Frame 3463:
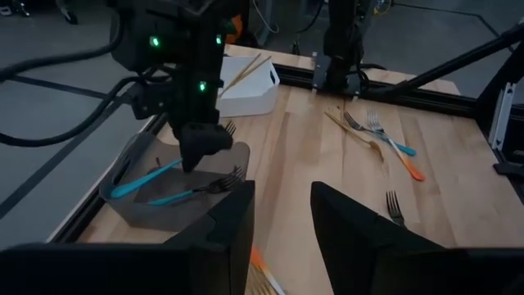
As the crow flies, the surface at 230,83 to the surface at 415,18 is 403.2 centimetres.
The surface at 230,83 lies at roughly 63.3 centimetres from the camera.
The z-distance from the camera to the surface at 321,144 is 56.7 centimetres.
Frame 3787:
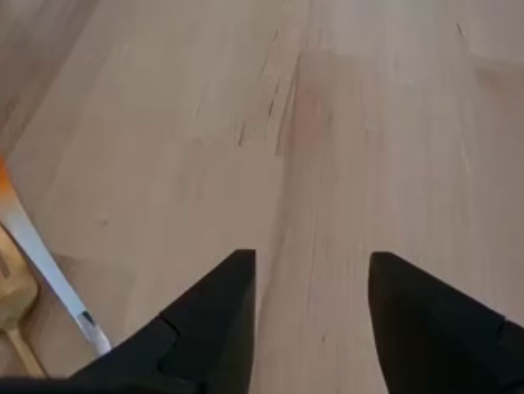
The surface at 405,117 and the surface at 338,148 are 4.1 centimetres apart.
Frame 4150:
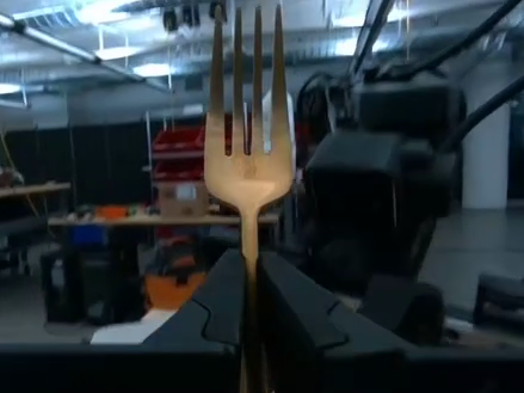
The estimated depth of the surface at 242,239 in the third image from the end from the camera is 7.6 centimetres.
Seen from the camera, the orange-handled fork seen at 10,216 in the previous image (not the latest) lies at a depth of 20.6 centimetres.
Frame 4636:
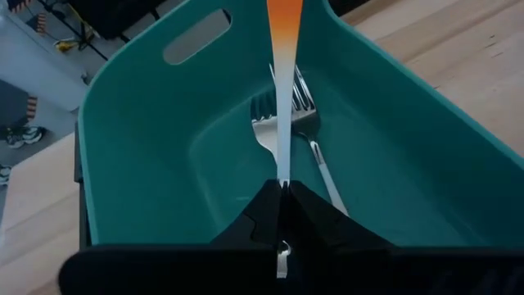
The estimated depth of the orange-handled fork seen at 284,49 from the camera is 11.8 centimetres.
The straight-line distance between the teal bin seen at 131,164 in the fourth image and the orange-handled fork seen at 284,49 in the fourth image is 9.9 centimetres.
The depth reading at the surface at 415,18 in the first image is 360.6 centimetres.
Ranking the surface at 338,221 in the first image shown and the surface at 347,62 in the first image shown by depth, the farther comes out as the surface at 347,62 in the first image shown.
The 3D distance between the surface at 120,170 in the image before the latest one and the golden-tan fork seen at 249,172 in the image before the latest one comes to 456.7 centimetres.
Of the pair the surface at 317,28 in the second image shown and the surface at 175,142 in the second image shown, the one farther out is the surface at 317,28 in the second image shown.
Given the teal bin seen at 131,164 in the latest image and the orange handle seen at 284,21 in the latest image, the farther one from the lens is the teal bin.
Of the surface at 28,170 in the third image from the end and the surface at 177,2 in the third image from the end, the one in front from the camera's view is the surface at 28,170 in the third image from the end.
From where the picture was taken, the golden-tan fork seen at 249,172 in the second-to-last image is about 11.2 centimetres away.
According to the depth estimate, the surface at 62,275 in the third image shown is 271.9 centimetres from the camera.
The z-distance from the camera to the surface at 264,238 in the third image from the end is 21.3 centimetres.
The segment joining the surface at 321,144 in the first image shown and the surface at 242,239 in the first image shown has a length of 50.9 centimetres.
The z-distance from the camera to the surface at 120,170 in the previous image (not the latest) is 436.4 centimetres.
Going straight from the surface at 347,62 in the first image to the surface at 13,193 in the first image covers 172.9 centimetres.
